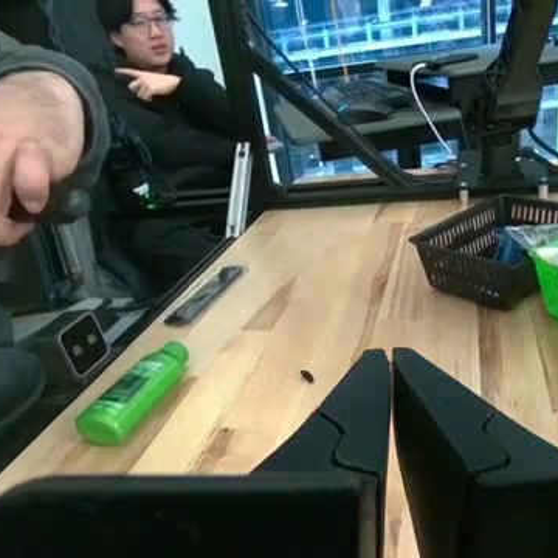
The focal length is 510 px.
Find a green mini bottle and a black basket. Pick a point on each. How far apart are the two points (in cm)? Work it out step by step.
Green mini bottle: pixel (115, 413), depth ≈ 34.4 cm
Black basket: pixel (470, 239), depth ≈ 53.3 cm
Offset across the image ≈ 31.8 cm
Depth offset = 53.3 - 34.4 = 18.9 cm
Straight-line distance = √(offset across the image² + depth offset²) = √(31.8² + 18.9²) = 37.0 cm
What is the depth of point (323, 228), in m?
0.69
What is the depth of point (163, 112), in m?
1.65
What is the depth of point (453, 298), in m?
0.47
